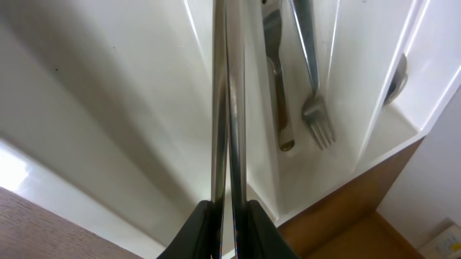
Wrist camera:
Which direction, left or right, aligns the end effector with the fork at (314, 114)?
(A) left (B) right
B
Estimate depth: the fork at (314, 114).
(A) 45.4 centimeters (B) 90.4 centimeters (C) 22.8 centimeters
C
